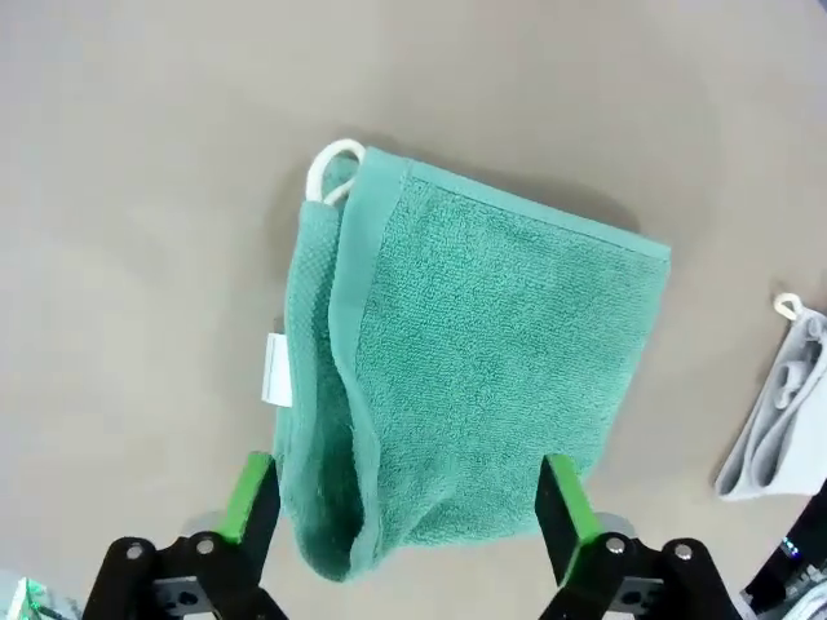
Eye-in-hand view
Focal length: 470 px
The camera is 19.9 cm above the table.
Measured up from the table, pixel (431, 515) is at 3.3 cm.
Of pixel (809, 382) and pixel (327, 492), pixel (327, 492) is higher.
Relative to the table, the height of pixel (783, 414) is 1.9 cm.
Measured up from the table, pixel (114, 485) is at 0.0 cm.
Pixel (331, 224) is 2.4 cm above the table.
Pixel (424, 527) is 3.4 cm above the table.
